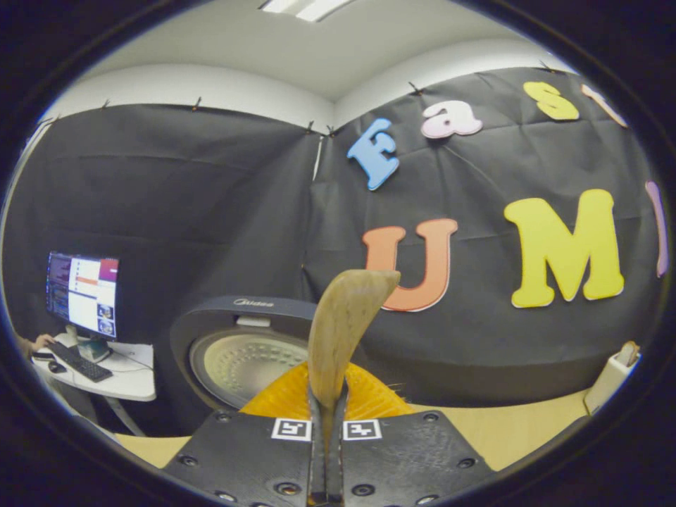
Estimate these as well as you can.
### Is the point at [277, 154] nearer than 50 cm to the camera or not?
no

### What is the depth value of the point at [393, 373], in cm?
64.7 cm

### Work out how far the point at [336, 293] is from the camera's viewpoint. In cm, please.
8.9 cm

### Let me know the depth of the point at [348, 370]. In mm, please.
111 mm

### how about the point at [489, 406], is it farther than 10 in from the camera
yes

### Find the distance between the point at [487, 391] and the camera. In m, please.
0.420 m

